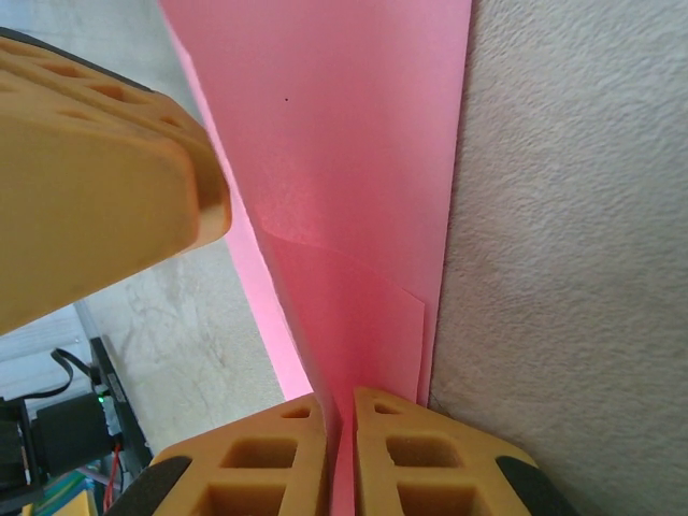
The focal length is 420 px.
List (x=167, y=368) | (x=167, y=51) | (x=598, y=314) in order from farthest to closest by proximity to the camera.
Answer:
1. (x=167, y=368)
2. (x=167, y=51)
3. (x=598, y=314)

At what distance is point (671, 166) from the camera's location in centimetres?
4.6

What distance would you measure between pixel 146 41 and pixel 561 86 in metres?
0.17

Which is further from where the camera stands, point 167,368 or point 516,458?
point 167,368

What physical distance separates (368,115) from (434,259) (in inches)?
1.19

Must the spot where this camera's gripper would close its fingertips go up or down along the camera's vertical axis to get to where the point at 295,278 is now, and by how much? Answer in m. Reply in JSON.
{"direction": "up", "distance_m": 0.028}

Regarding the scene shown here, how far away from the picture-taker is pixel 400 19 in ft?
0.23

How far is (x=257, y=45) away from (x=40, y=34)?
1.427 feet

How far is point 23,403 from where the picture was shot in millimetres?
380

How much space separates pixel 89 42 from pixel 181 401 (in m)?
0.22

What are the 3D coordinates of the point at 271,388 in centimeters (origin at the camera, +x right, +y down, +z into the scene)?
(-2.3, 4.4, 13.9)

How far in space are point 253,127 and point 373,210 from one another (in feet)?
0.17

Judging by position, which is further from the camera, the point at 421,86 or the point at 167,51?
the point at 167,51

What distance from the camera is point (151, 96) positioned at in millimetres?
90

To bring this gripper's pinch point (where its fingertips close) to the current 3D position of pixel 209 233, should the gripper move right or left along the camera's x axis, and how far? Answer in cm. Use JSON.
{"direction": "left", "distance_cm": 2.3}

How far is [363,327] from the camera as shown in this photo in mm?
92

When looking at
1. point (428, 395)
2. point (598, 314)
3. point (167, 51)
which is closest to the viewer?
point (598, 314)

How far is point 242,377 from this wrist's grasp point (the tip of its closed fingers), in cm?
7.4

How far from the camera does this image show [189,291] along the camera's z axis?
18.6cm

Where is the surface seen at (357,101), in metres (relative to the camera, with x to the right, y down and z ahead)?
(0.003, -0.030, 0.083)

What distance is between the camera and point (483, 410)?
72mm

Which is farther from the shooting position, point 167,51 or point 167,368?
point 167,368

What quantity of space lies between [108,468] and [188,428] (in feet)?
0.94

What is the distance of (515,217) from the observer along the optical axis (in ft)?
0.20

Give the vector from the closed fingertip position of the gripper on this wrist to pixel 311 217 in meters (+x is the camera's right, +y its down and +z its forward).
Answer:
(-0.008, -0.043, 0.007)

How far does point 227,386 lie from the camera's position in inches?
6.71

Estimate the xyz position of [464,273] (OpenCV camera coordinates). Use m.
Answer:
(0.020, 0.003, 0.070)
